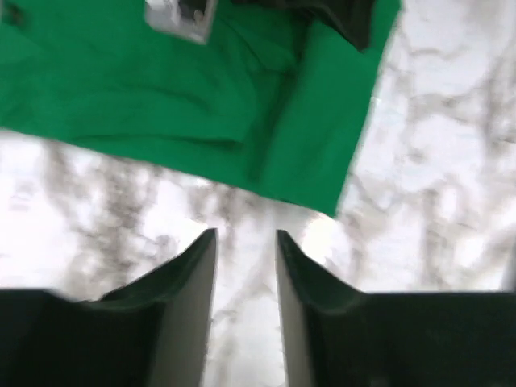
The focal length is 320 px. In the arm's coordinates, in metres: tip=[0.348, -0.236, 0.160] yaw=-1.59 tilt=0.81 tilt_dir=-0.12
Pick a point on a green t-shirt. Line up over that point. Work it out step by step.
Green t-shirt: at (201, 104)
Where the gripper would land: (237, 206)
Error right in the picture ≈ -0.030 m
Error up in the picture ≈ 0.089 m
Picture right, in the arm's axes = (cos(yaw), sin(yaw)) = (cos(-1.59), sin(-1.59)) = (-0.019, -1.000)
Picture up, in the arm's axes = (-sin(yaw), cos(yaw)) = (1.000, -0.019)
Move = error right × picture right + error up × picture up = -0.030 × (-0.019, -1.000) + 0.089 × (1.000, -0.019) = (0.090, 0.028) m
Target = tip + move = (0.348, -0.236) + (0.090, 0.028) = (0.438, -0.208) m
Length of the move = √(0.090² + 0.028²) = 0.094 m
Already lined up (within 0.02 m)? 0.094 ≥ 0.02, so no
